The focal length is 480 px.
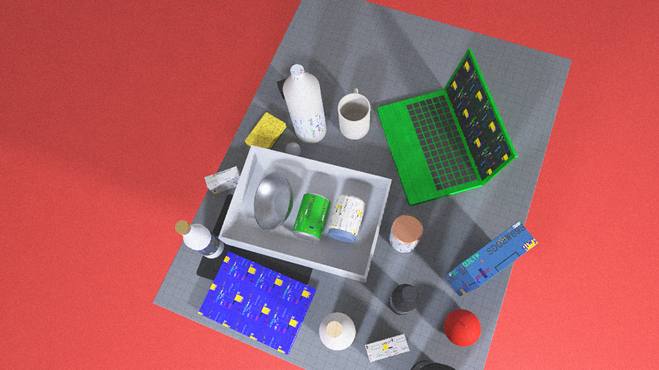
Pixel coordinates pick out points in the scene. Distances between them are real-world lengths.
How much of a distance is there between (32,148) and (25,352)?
0.969 meters

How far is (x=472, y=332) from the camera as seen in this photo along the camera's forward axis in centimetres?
109.3

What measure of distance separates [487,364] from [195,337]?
1.222 meters

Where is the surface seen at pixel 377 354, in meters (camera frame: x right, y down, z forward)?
(0.100, 0.352, 0.999)

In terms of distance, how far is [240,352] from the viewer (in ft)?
6.637

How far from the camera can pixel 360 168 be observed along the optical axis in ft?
4.310

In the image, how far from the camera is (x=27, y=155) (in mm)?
2379

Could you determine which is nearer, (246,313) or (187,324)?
(246,313)

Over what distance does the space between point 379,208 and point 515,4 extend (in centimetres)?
177.2

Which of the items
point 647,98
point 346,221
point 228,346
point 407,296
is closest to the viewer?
point 407,296

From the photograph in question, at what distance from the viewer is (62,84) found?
8.196 ft

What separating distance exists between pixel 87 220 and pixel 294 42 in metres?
1.429

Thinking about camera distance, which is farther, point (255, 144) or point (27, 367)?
point (27, 367)

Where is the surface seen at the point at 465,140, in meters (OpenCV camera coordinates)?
(0.368, -0.120, 1.297)

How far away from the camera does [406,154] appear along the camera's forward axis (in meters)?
1.306

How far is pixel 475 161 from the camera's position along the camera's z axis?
1.271 m

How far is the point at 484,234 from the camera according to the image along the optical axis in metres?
1.236
